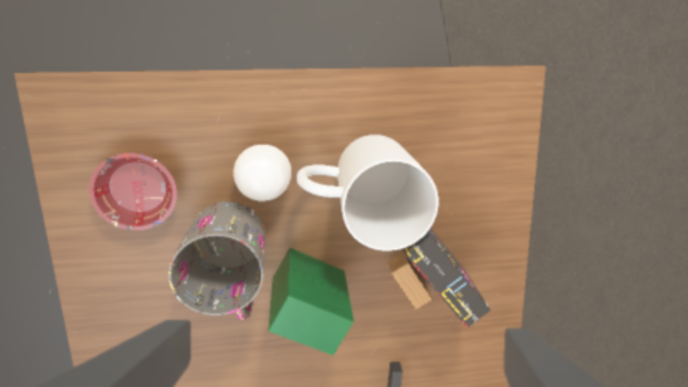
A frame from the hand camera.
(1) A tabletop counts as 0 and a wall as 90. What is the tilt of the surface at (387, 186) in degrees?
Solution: 0°
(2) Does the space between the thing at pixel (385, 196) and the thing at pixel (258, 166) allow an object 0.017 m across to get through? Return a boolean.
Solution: false
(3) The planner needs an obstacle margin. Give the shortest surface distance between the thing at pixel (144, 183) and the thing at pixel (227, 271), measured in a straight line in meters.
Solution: 0.023 m
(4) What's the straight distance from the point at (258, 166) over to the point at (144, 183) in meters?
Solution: 0.132 m
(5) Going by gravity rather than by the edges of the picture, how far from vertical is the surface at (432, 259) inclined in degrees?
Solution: 90°
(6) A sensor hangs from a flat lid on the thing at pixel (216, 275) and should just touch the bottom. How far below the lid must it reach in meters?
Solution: 0.086 m
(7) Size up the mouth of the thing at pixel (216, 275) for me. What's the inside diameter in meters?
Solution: 0.081 m
